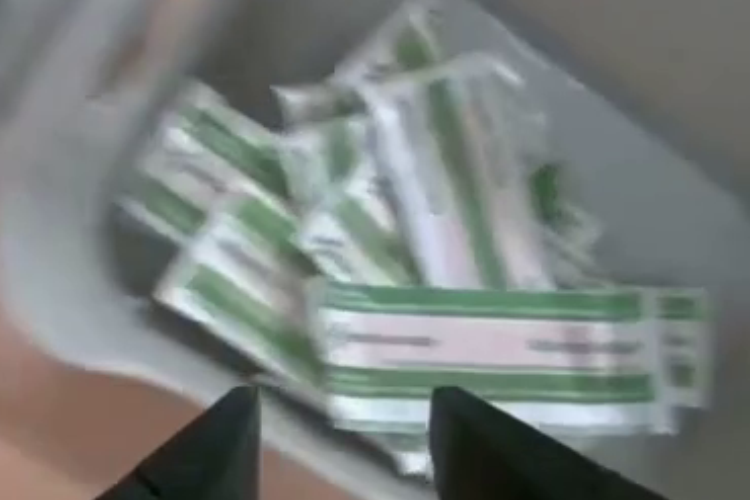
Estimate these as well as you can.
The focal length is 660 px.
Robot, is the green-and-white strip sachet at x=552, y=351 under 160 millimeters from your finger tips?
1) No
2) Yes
2
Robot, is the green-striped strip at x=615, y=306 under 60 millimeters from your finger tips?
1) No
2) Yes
1
